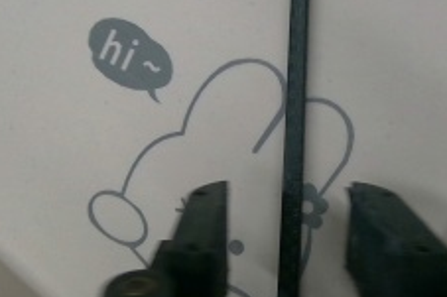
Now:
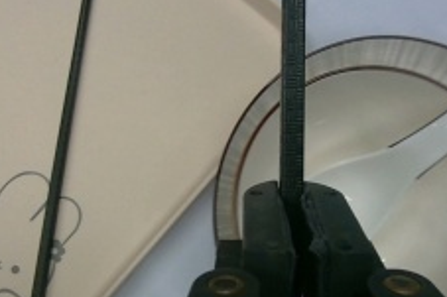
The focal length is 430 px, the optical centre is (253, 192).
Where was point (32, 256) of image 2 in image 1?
[267, 220]
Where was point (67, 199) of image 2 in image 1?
[322, 103]
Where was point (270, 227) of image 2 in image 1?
on the gripper
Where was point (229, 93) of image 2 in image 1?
out of view
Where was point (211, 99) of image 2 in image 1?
out of view
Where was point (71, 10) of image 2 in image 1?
out of view
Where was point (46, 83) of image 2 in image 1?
out of view
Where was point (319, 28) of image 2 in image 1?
out of view
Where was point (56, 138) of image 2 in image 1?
out of view
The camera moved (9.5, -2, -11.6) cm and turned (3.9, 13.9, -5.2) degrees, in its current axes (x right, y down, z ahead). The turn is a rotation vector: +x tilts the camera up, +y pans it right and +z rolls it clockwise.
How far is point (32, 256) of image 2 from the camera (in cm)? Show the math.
Same point in image 1: (267, 220)
Lens distortion: small
With the camera's turn undone = (267, 220) rotated by (-3.9, -13.9, 5.2) degrees = (157, 247)
Disparity in x = 157 - 32 = 125 px
Pixels from centre = 157 - 253 = -96 px
Depth = (focal length * move right - pixels from centre * move ahead) / disparity = (430 * 9.5 - (-96) * (-11.6)) / 125 = (4085 - 1113.6) / 125 = 2971.4 / 125 = 23.8 cm
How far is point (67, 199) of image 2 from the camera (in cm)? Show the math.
Same point in image 1: (322, 103)
Lens distortion: small
With the camera's turn undone = (322, 103) rotated by (-3.9, -13.9, 5.2) degrees = (223, 136)
Disparity in x = 223 - 67 = 156 px
Pixels from centre = 223 - 253 = -30 px
Depth = (focal length * move right - pixels from centre * move ahead) / disparity = (430 * 9.5 - (-30) * (-11.6)) / 156 = (4085 - 348) / 156 = 3737 / 156 = 24.0 cm
